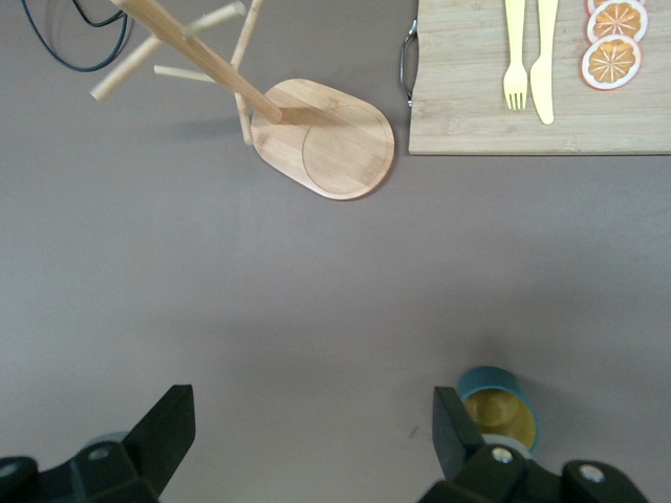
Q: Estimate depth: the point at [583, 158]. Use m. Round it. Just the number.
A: 0.47
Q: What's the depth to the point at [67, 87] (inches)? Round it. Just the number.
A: 28
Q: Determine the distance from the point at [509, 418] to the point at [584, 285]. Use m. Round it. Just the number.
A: 0.18
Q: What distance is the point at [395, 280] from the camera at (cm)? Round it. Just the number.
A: 53
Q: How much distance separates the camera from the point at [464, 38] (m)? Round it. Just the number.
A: 0.50
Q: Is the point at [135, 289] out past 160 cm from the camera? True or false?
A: false
